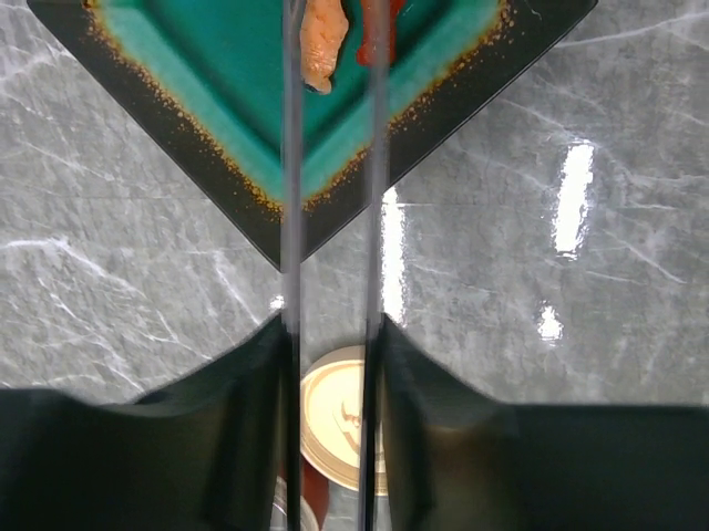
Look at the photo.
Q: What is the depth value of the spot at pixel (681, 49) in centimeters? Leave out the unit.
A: 19.5
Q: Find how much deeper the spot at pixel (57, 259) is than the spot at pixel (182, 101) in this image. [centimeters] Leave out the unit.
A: 8.9
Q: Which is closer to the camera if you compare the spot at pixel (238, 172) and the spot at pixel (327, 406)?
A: spot at pixel (238, 172)
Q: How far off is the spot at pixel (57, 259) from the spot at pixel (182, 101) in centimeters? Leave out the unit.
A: 18.2
